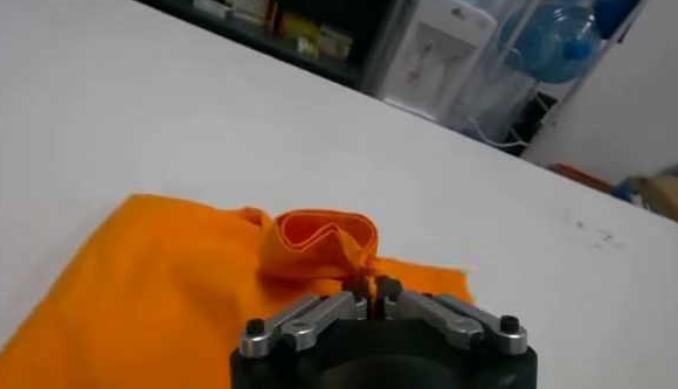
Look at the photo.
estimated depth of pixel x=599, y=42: 133.3 cm
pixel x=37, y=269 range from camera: 24.8 cm
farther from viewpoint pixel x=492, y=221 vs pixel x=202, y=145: Pixel x=492, y=221
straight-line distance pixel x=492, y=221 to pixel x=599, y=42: 126.5 cm
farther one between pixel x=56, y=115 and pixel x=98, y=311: Pixel x=56, y=115
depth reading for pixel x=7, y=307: 22.6 cm
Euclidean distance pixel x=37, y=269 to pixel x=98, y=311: 4.8 cm
